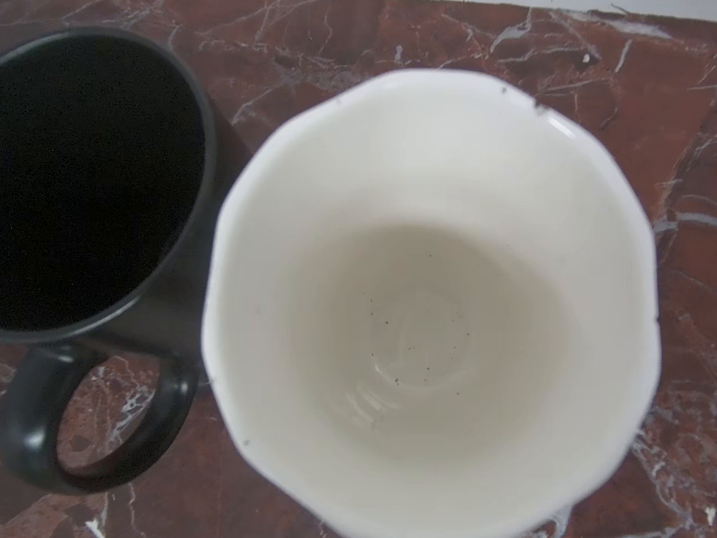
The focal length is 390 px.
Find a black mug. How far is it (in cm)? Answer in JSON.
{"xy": [79, 162], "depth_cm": 13.0}
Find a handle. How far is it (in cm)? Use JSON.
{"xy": [53, 370], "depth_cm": 10.3}
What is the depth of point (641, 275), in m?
0.069
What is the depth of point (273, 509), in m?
0.168
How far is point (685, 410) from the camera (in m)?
0.171
